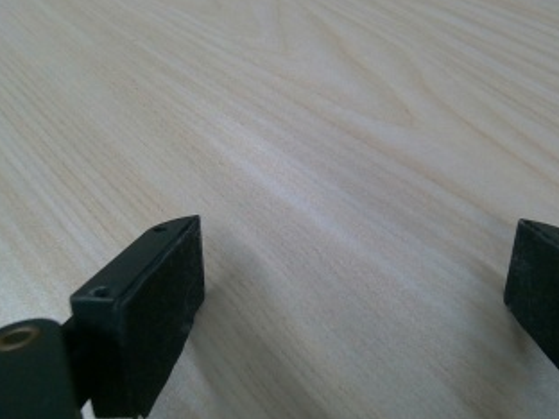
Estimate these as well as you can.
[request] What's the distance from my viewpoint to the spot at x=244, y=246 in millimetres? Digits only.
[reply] 112
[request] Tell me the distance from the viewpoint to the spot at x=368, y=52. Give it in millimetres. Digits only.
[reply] 145
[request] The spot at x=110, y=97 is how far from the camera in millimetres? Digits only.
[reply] 144
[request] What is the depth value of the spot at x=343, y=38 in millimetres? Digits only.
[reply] 150
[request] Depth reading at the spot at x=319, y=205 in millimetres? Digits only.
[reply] 116
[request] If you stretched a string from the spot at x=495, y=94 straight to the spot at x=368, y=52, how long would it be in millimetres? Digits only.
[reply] 49
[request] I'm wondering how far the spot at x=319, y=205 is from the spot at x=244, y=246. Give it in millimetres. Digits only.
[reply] 25
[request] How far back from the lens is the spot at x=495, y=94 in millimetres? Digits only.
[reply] 131
